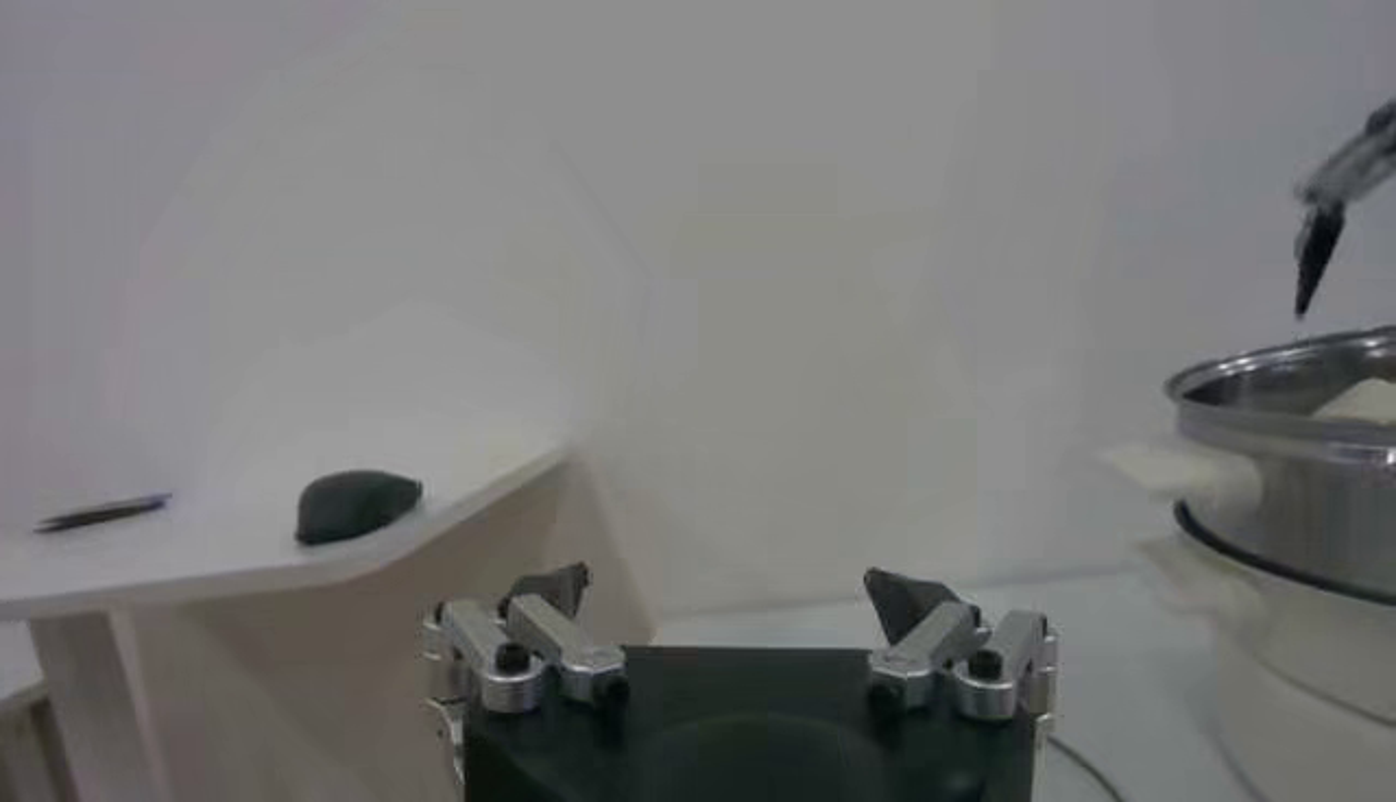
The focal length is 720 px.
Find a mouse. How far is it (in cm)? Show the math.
Pixel: (356, 502)
Edges: (299, 514), (421, 490)
Size in the image = sqrt((421 - 299)**2 + (514 - 490)**2) = 124 px
Real size ~ 9.2 cm
Distance from the camera = focal length * real size / size in the image = 720 * 9.2 / 124 = 53.4 cm
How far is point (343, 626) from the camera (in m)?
0.88
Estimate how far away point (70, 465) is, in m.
0.93
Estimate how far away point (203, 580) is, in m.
0.48
